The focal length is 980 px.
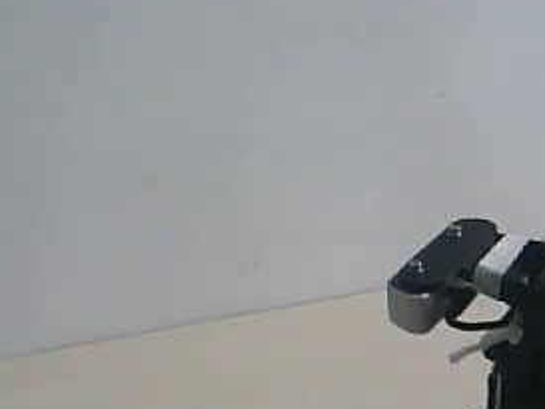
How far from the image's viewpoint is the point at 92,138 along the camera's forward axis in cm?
69.4

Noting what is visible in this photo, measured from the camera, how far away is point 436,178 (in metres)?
0.801

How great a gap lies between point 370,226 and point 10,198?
28.5 centimetres

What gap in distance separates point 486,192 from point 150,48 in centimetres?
31.2

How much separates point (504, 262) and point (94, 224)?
1.147ft

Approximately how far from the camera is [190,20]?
686 mm

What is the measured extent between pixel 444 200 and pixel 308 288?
0.133 meters

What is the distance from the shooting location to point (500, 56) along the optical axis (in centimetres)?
77.8

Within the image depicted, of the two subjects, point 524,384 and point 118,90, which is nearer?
point 524,384

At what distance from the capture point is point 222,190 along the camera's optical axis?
0.742m

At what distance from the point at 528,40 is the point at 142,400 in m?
0.405

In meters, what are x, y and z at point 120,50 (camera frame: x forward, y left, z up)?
(0.678, 0.104, 0.104)

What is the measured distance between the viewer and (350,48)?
733mm

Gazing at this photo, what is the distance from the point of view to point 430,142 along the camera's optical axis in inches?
30.93

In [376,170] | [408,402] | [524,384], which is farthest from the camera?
[376,170]

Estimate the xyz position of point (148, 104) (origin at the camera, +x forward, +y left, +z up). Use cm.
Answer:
(69.8, 8.7, 7.0)

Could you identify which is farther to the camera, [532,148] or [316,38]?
[532,148]

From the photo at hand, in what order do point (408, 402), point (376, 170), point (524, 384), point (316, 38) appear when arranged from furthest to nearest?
point (376, 170), point (316, 38), point (408, 402), point (524, 384)

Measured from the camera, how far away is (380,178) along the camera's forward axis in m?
0.783

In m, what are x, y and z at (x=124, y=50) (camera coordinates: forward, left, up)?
(0.678, 0.101, 0.105)

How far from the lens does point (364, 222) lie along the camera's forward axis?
2.605 feet

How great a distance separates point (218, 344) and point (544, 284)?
353 mm

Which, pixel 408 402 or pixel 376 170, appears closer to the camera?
pixel 408 402
